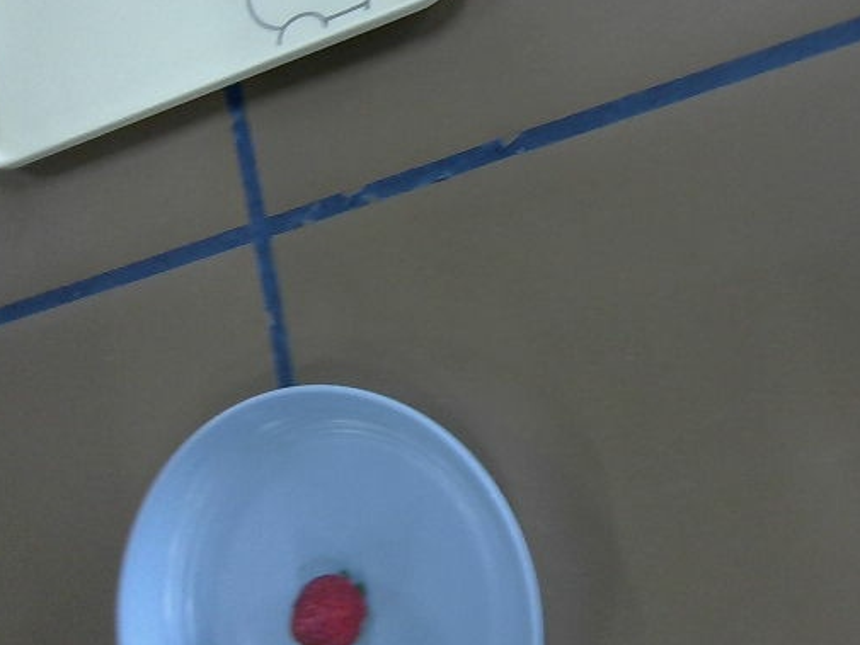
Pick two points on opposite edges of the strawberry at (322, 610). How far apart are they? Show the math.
Actual size ≈ 3.0 cm
Edge pixels: (298, 598), (360, 629)
Apparent size = sqrt((360 - 298)^2 + (629 - 598)^2) = 69 px
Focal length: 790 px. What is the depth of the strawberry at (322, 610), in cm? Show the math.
Depth = focal length * actual size / apparent size = 790 * 3.0 / 69 = 34.3 cm
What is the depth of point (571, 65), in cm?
35.4
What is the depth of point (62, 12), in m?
0.44
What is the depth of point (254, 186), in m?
0.39
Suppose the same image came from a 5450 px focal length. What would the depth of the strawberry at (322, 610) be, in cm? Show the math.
Depth = focal length * actual size / apparent size = 5450 * 3.0 / 69 = 237.0 cm
